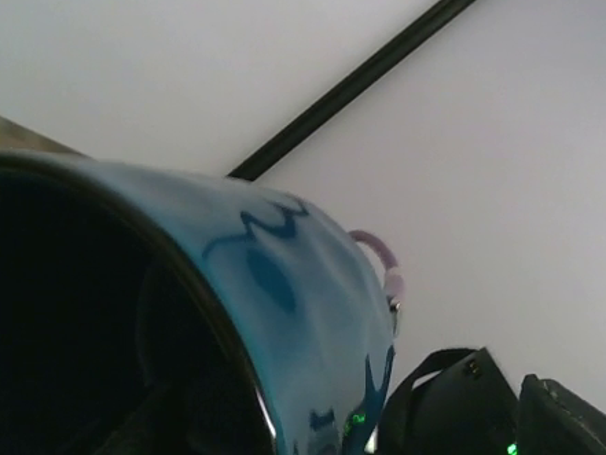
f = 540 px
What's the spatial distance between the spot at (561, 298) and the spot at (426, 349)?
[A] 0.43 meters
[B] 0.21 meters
B

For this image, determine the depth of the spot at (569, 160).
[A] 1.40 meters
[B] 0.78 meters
B

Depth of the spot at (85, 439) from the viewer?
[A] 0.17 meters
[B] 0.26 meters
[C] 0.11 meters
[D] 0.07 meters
D

